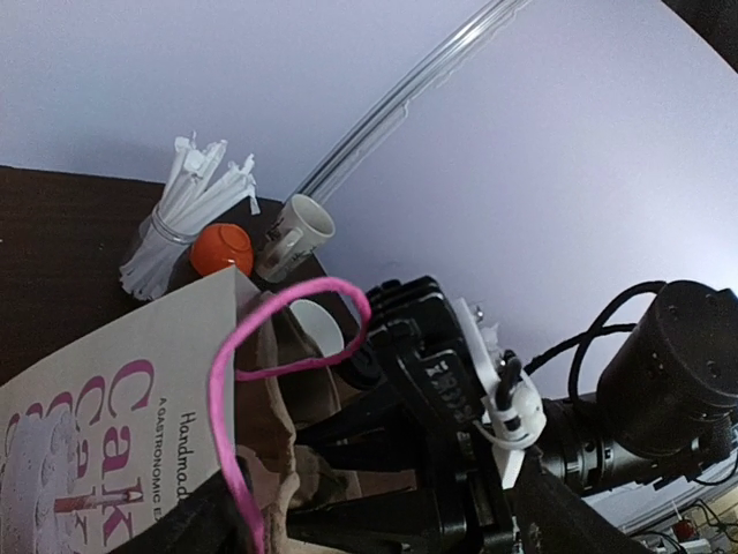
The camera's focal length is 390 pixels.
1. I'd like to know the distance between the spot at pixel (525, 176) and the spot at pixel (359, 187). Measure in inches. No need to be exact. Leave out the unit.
14
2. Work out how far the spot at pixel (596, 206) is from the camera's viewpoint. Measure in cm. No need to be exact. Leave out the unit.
61
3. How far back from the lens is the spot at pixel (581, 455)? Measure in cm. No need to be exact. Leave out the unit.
15
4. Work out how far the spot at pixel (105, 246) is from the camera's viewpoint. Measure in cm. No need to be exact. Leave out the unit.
43
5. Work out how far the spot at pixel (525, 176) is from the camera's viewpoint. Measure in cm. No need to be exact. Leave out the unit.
67
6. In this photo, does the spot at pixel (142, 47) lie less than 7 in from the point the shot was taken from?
nope
